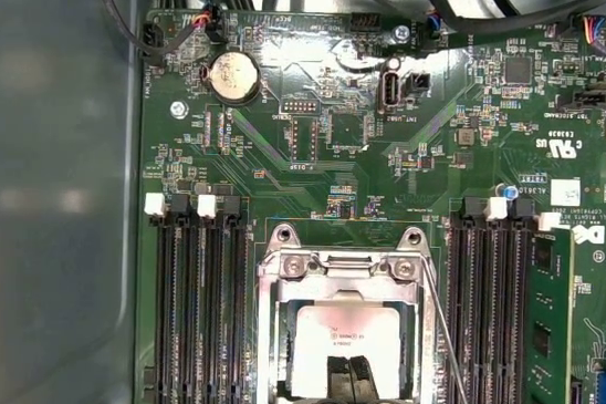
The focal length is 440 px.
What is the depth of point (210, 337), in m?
0.185
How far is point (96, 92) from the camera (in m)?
0.155
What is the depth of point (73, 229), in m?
0.143
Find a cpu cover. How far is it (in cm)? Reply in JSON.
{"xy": [342, 266], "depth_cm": 18.2}
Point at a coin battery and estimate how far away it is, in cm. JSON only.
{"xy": [232, 76], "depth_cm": 18.2}
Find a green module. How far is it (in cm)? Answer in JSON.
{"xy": [544, 341], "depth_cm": 17.0}
